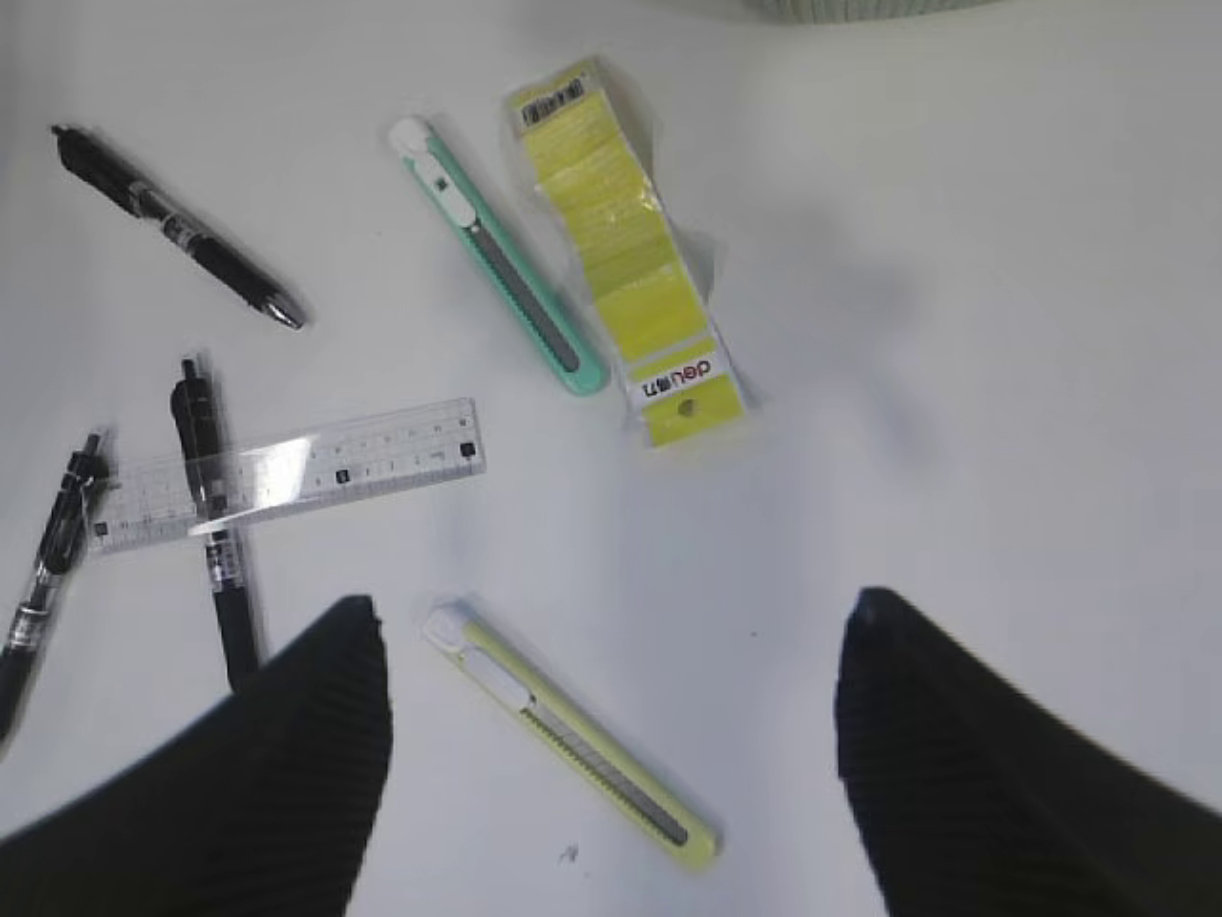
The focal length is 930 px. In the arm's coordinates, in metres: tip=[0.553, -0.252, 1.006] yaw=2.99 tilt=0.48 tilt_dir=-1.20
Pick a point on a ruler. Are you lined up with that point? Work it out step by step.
Ruler: pixel (285, 470)
Going straight down, the gripper lands at: (747, 486)
Error right in the image ≈ -0.180 m
Error up in the image ≈ 0.004 m
Image right, in the arm's axes = (cos(yaw), sin(yaw)) = (cos(2.99), sin(2.99)) = (-0.989, 0.151)
Image up, in the arm's axes = (-sin(yaw), cos(yaw)) = (-0.151, -0.989)
Move = error right × image right + error up × image up = -0.180 × (-0.989, 0.151) + 0.004 × (-0.151, -0.989) = (0.177, -0.031) m
Goal = tip + move = (0.553, -0.252) + (0.177, -0.031) = (0.730, -0.283) m
Distance to move = √(0.177² + (-0.031)²) = 0.180 m
Lined up (within 0.02 m)? 0.180 ≥ 0.02, so no
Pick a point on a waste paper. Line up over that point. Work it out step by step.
Waste paper: pixel (621, 258)
Going straight down, the gripper lands at: (747, 486)
Error right in the image ≈ -0.045 m
Error up in the image ≈ 0.082 m
Image right, in the arm's axes = (cos(yaw), sin(yaw)) = (cos(2.99), sin(2.99)) = (-0.989, 0.151)
Image up, in the arm's axes = (-sin(yaw), cos(yaw)) = (-0.151, -0.989)
Move = error right × image right + error up × image up = -0.045 × (-0.989, 0.151) + 0.082 × (-0.151, -0.989) = (0.032, -0.088) m
Goal = tip + move = (0.553, -0.252) + (0.032, -0.088) = (0.585, -0.340) m
Distance to move = √(0.032² + (-0.088)²) = 0.094 m
Lined up already (within 0.02 m)? 0.094 ≥ 0.02, so no
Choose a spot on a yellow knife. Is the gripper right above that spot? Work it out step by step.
Yellow knife: pixel (573, 734)
Going straight down, the gripper lands at: (747, 486)
Error right in the image ≈ -0.060 m
Error up in the image ≈ -0.087 m
Image right, in the arm's axes = (cos(yaw), sin(yaw)) = (cos(2.99), sin(2.99)) = (-0.989, 0.151)
Image up, in the arm's axes = (-sin(yaw), cos(yaw)) = (-0.151, -0.989)
Move = error right × image right + error up × image up = -0.060 × (-0.989, 0.151) + (-0.087) × (-0.151, -0.989) = (0.072, 0.077) m
Goal = tip + move = (0.553, -0.252) + (0.072, 0.077) = (0.625, -0.175) m
Distance to move = √(0.072² + 0.077²) = 0.105 m
Lined up (within 0.02 m)? 0.105 ≥ 0.02, so no
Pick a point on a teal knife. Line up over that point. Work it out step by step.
Teal knife: pixel (493, 258)
Going straight down, the gripper lands at: (747, 486)
Error right in the image ≈ -0.095 m
Error up in the image ≈ 0.084 m
Image right, in the arm's axes = (cos(yaw), sin(yaw)) = (cos(2.99), sin(2.99)) = (-0.989, 0.151)
Image up, in the arm's axes = (-sin(yaw), cos(yaw)) = (-0.151, -0.989)
Move = error right × image right + error up × image up = -0.095 × (-0.989, 0.151) + 0.084 × (-0.151, -0.989) = (0.081, -0.097) m
Goal = tip + move = (0.553, -0.252) + (0.081, -0.097) = (0.634, -0.349) m
Distance to move = √(0.081² + (-0.097)²) = 0.126 m
Lined up already (within 0.02 m)? 0.126 ≥ 0.02, so no
